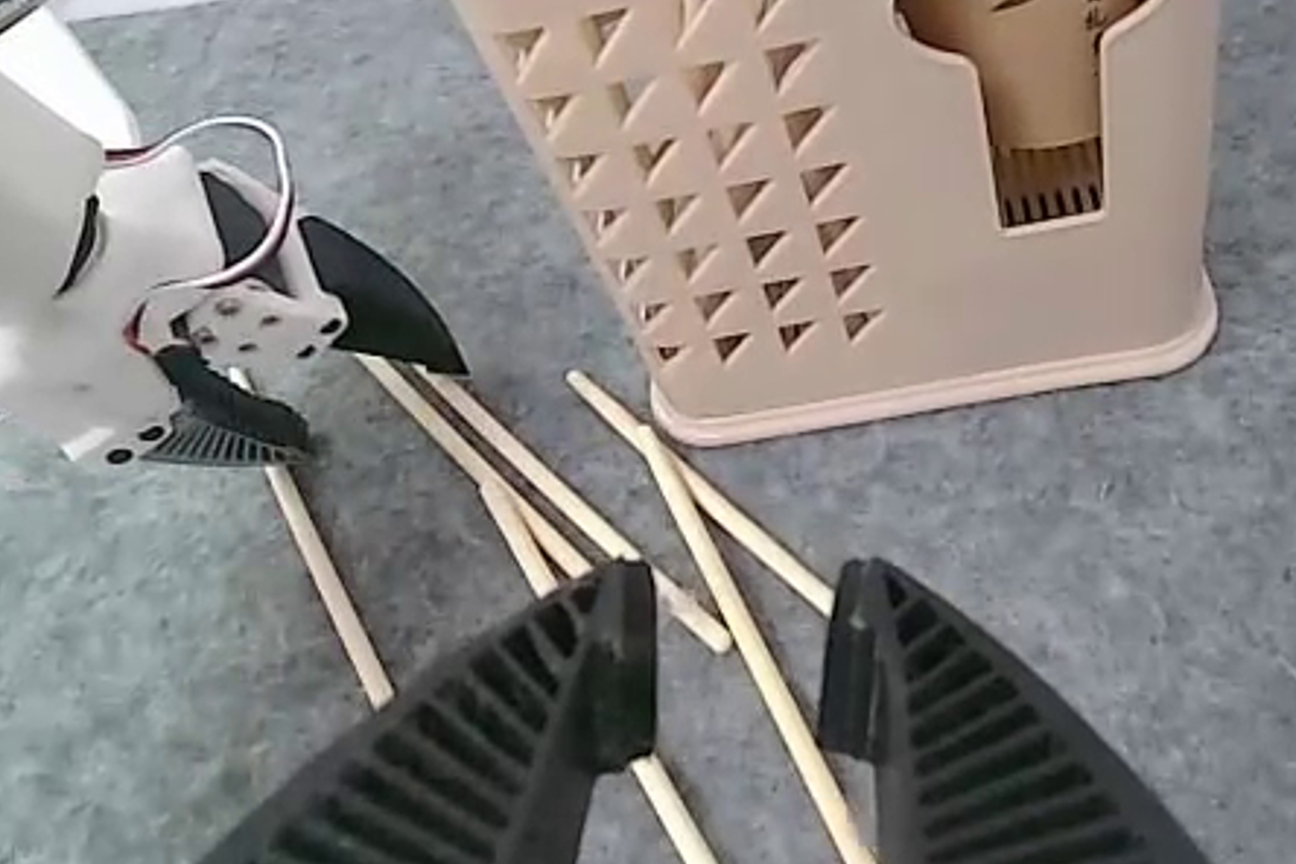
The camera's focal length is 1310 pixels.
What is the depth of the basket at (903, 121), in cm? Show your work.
True span ≈ 13.3 cm
Edge pixels: (516, 107), (1216, 36)
Apparent span = √((1216 − 516)² + (107 − 36)²) = 704 px
Distance = focal length × true span ÷ apparent span = 1310 × 13.3 ÷ 704 = 24.7 cm
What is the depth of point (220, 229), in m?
0.299
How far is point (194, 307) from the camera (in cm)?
29.4
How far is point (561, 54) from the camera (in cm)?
24.1
